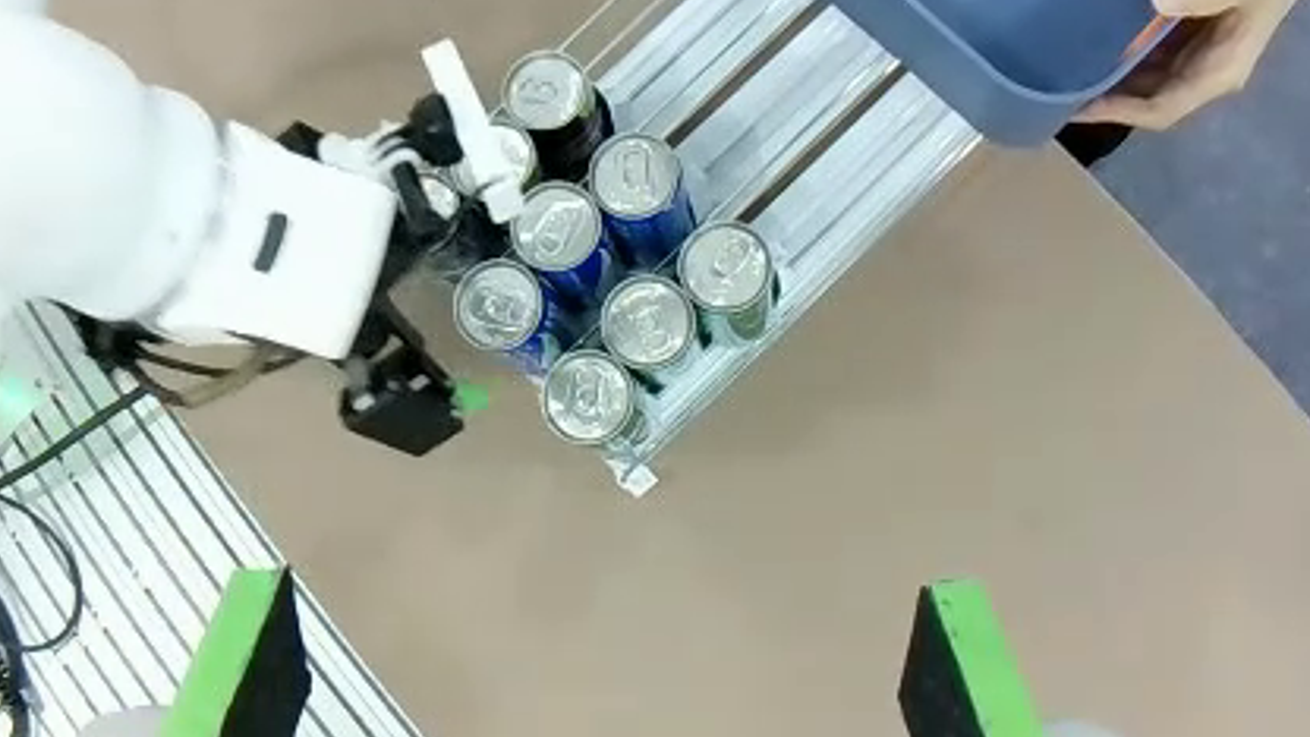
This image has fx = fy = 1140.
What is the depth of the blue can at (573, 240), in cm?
63.8
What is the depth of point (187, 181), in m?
0.360
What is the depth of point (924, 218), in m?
0.742
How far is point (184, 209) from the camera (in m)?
0.360
